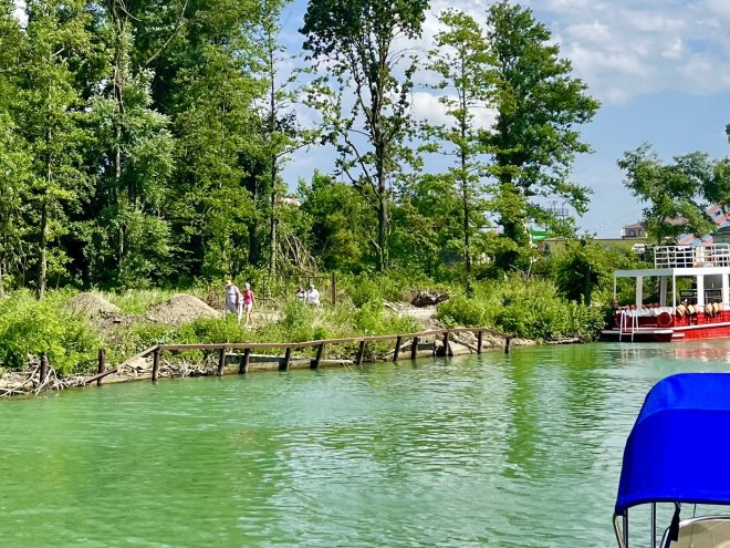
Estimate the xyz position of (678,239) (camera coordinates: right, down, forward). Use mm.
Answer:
(14821, -1759, 55819)

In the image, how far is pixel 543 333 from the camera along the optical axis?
155 feet

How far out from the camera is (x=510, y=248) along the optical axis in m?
54.0

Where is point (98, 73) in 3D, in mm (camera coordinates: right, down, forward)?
(-11343, -8501, 47682)

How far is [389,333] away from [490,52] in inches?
844

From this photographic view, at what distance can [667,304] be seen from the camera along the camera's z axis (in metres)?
49.1

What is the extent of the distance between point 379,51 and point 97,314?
80.7 feet

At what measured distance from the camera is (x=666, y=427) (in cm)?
645

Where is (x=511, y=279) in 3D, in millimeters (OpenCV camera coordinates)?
(6449, 139, 51967)

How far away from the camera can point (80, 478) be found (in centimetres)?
1714

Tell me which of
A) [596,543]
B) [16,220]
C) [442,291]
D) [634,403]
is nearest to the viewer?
[596,543]

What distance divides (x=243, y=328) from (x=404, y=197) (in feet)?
63.7

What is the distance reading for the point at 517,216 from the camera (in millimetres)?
54466

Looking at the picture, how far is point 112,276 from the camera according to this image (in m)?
45.5

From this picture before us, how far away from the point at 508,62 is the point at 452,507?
46.2 meters

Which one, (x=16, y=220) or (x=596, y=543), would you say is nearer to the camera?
(x=596, y=543)

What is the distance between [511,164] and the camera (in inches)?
2271

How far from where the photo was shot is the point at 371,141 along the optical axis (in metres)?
53.2

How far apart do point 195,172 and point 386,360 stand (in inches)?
525

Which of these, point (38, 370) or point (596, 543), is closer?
point (596, 543)

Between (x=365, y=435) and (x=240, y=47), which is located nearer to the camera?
(x=365, y=435)

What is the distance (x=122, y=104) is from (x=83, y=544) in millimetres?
34278

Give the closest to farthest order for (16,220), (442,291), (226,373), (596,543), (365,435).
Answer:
(596,543) → (365,435) → (226,373) → (16,220) → (442,291)
